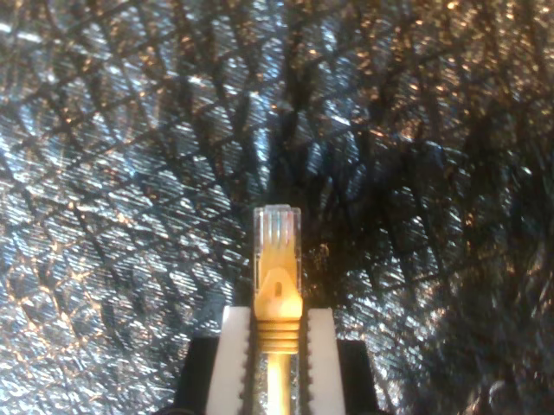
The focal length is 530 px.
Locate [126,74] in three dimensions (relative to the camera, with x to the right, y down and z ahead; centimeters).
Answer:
(-3.5, -2.9, 11.9)

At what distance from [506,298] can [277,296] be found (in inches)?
2.54

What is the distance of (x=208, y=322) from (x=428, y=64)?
86 mm

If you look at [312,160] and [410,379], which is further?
[410,379]

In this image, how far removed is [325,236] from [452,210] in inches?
1.28

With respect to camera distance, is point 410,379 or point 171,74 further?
point 410,379

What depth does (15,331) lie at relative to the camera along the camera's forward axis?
142mm

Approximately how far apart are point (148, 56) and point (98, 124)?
0.020 meters

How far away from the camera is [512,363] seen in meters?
0.151

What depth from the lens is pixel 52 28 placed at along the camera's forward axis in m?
0.115

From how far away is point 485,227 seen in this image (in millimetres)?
135

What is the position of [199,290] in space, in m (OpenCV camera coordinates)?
(-0.022, 0.023, 0.140)

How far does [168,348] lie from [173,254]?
29 mm

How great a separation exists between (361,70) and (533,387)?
0.348 ft

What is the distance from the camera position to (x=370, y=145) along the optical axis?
12.6cm

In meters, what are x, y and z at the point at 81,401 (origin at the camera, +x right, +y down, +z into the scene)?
(-0.057, 0.055, 0.150)

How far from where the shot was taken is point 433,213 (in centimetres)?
13.3

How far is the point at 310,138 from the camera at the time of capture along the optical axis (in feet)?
0.411

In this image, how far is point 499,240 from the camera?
13.6 centimetres

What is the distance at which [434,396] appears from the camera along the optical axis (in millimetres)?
154
